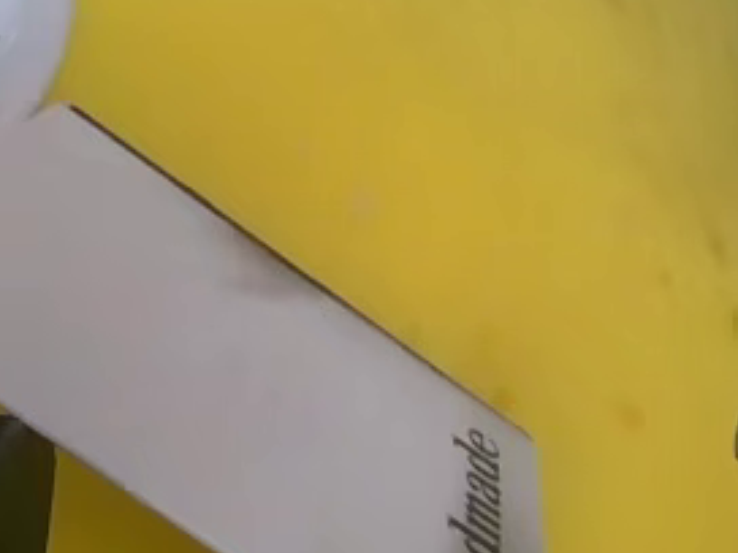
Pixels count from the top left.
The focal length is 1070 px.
which one is more distant pixel (69, 164) or pixel (20, 405)

pixel (69, 164)

Any idea how far pixel (20, 405) is from pixel (706, 302) (inches)? Digits only.

6.3

Tell me if pixel (25, 191) is nearer to the camera than 2.5 inches. Yes or no?

no

In three-dimensional space, how far apart are pixel (69, 164) and pixel (52, 239) (inches)? Digits only.

0.6

Judging from the image, how far is pixel (25, 191) from pixel (253, 429) (inches)? Digits only.

1.3

How far off is pixel (706, 302) from whoever took this picture (inches)? Digits only.

8.3

How far does pixel (14, 478) lie from the point of view of this shot (inches)? Digits only.

3.4

Range to pixel (52, 239) (inches)? Digits only.

4.2

